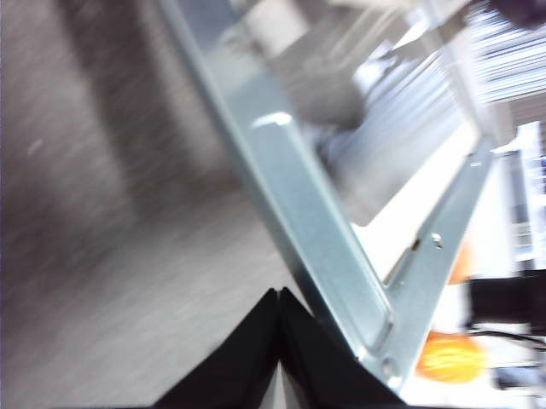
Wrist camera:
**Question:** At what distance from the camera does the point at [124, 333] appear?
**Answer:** ~0.142 m

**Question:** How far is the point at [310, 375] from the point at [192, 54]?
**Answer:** ~0.113 m

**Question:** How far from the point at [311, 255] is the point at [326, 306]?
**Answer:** ~0.018 m

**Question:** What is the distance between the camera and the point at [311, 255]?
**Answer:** ~0.137 m

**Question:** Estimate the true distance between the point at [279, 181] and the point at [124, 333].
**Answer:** ~0.079 m

